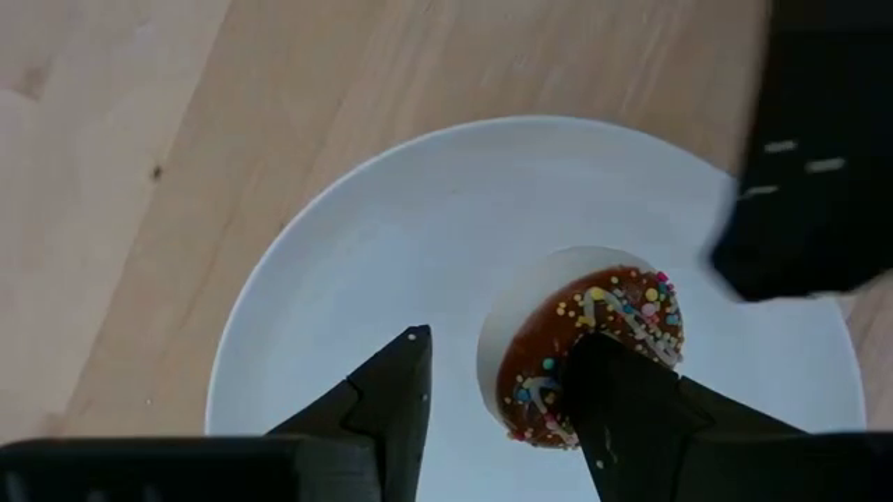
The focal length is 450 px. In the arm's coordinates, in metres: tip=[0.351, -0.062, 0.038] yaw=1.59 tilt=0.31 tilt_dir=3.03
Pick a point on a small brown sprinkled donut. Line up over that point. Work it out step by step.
Small brown sprinkled donut: pixel (614, 299)
Where the gripper would land: (491, 334)
Offset right in the image ≈ 0.026 m
Offset up in the image ≈ 0.009 m
Image right, in the arm's axes = (cos(yaw), sin(yaw)) = (cos(1.59), sin(1.59)) = (-0.019, 1.000)
Image up, in the arm's axes = (-sin(yaw), cos(yaw)) = (-1.000, -0.019)
Move = offset right × image right + offset up × image up = 0.026 × (-0.019, 1.000) + 0.009 × (-1.000, -0.019) = (-0.009, 0.026) m
New position = tip + move = (0.351, -0.062) + (-0.009, 0.026) = (0.342, -0.036) m
Distance to move = √((-0.009)² + 0.026²) = 0.028 m
Lined up to begin with (within 0.02 m)? 0.028 ≥ 0.02, so no
